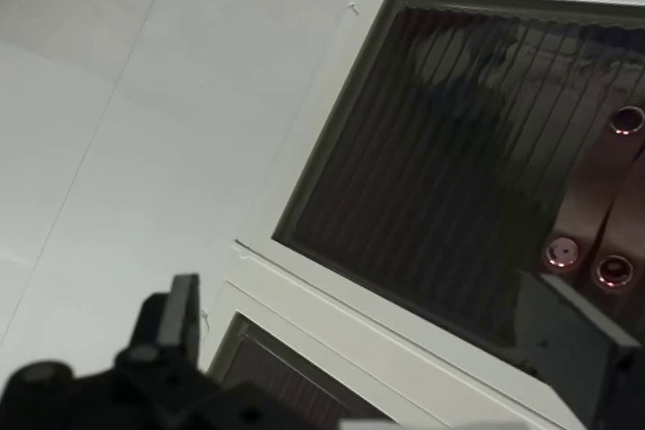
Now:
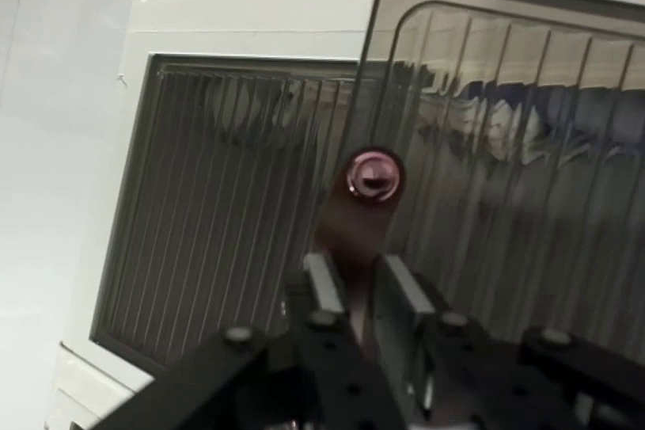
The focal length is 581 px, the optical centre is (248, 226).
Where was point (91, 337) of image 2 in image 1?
[274, 237]
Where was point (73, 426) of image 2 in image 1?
[238, 316]
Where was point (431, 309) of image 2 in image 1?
on the gripper
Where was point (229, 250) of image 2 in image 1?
[452, 169]
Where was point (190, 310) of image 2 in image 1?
[395, 221]
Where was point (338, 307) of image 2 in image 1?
on the gripper
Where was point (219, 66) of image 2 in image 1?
[472, 3]
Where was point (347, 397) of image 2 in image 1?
on the gripper
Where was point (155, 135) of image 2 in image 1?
[382, 61]
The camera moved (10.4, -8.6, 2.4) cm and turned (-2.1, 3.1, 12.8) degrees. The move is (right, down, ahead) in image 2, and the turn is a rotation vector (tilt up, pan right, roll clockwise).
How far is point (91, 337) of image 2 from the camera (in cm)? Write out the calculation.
Match in image 1: (274, 237)
Lens distortion: small
Corrected for the turn = (274, 237) rotated by (2.1, -3.1, -12.8) degrees = (242, 213)
Parallax in x = 242 − 91 = 151 px
Pixels from centre = 242 − 248 = -6 px
Depth = (focal length × move right − pixels from centre × move ahead) / parallax = (581 × 10.4 − (-6) × 2.4) / 151 = (6042.4 − (-14.4)) / 151 = 6056.8 / 151 = 40.1 cm
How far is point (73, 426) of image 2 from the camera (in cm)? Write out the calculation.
Match in image 1: (238, 316)
Lens distortion: small
Corrected for the turn = (238, 316) rotated by (2.1, -3.1, -12.8) degrees = (225, 298)
Parallax in x = 225 − 73 = 152 px
Pixels from centre = 225 − 248 = -23 px
Depth = (focal length × move right − pixels from centre × move ahead) / parallax = (581 × 10.4 − (-23) × 2.4) / 152 = (6042.4 − (-55.2)) / 152 = 6097.6 / 152 = 40.1 cm
